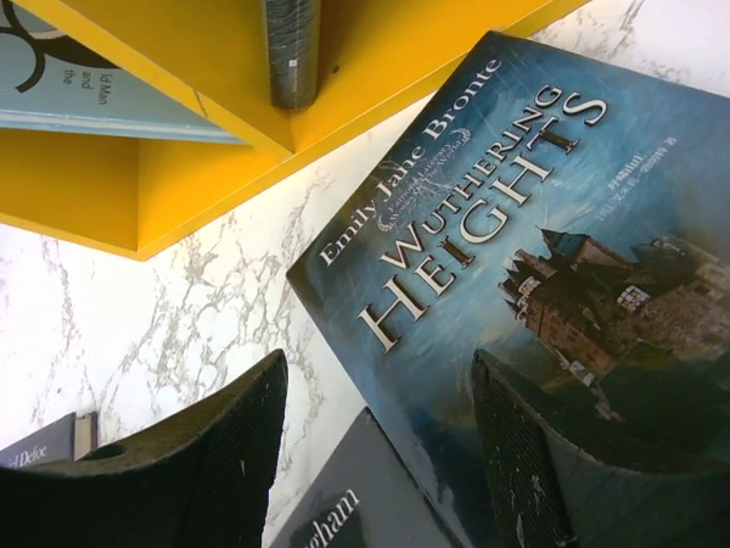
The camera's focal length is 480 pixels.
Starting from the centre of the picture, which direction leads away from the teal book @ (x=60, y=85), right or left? Right
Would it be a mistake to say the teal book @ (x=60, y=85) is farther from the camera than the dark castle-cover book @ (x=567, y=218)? No
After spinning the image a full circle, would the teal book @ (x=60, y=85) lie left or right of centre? Left
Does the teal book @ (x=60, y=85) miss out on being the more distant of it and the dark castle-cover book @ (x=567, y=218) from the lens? No
